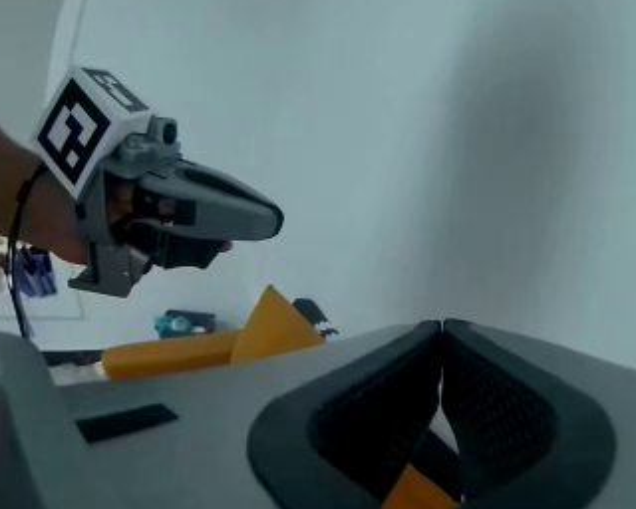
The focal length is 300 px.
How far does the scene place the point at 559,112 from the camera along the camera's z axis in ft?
0.787

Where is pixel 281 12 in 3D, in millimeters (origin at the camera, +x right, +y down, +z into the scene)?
(-290, -1185, 1297)

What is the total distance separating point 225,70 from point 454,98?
137.8 cm

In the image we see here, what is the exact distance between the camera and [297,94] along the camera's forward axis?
3.510 feet

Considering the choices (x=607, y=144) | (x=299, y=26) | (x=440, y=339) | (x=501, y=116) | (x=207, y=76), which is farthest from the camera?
(x=207, y=76)

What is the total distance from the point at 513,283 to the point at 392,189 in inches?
12.33

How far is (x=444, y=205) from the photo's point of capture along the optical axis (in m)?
0.452

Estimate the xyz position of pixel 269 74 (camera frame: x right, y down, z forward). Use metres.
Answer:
(-0.308, -0.887, 1.438)

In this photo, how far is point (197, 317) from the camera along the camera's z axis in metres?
1.605

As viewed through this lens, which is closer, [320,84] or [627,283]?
[627,283]

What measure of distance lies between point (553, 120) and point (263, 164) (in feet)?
4.675

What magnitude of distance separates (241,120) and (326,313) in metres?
1.079

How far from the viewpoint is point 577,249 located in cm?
25.5

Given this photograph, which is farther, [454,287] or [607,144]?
[454,287]

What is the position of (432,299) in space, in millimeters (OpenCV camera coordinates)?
(192, 85, 512)

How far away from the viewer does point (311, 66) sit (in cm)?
95.7

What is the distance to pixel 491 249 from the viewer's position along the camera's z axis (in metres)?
0.374

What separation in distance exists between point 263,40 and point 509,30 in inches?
58.39

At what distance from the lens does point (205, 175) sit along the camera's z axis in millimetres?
274

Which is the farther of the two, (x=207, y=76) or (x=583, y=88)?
(x=207, y=76)

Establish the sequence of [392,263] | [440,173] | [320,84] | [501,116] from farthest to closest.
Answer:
[320,84] > [392,263] > [440,173] > [501,116]

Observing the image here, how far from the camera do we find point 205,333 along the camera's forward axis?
153.5 centimetres

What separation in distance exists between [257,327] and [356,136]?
2.080 feet
